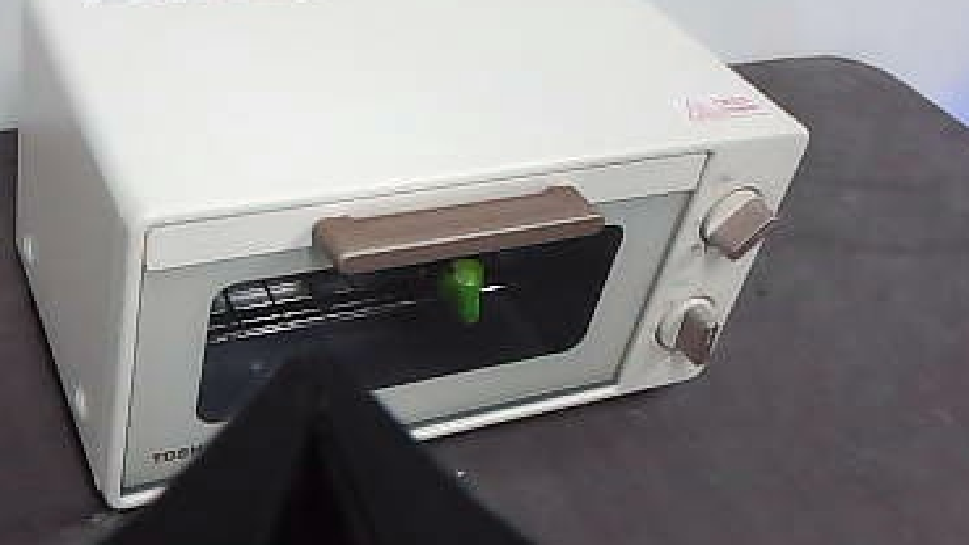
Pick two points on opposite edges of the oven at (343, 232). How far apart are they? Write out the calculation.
Actual size ≈ 41.4 cm
Edge pixels: (16, 246), (775, 215)
Size in the image = sqrt((775 - 16)^2 + (246 - 215)^2) = 760 px
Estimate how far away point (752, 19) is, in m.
1.13
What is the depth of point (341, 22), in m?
0.64
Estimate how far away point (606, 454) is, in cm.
68.5
